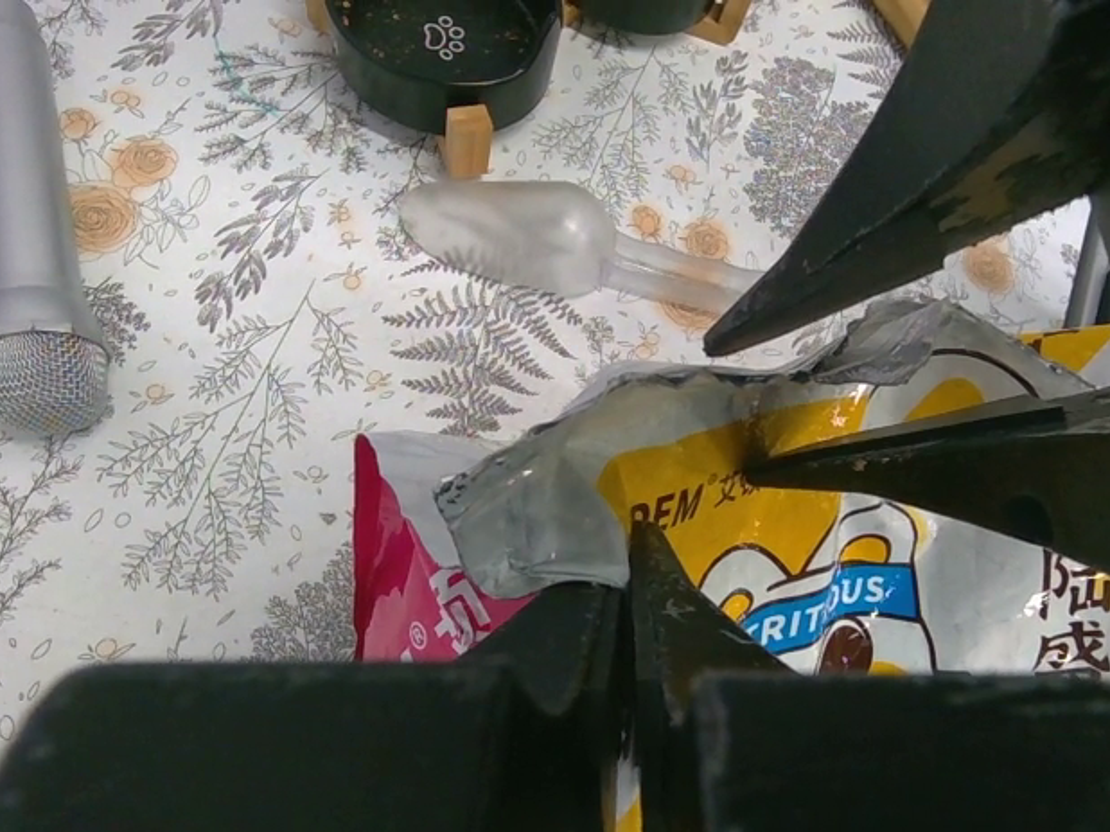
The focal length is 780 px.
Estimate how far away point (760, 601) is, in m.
0.189
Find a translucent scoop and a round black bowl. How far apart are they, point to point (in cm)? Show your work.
Translucent scoop: pixel (527, 234), depth ≈ 41.8 cm
Round black bowl: pixel (437, 54), depth ≈ 43.6 cm
Gap across the image ≈ 12.1 cm
Depth gap = 43.6 - 41.8 = 1.8 cm
Straight-line distance = sqrt(gap across the image^2 + depth gap^2) = sqrt(12.1^2 + 1.8^2) = 12.2 cm
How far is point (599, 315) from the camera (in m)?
0.437
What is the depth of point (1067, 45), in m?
0.073
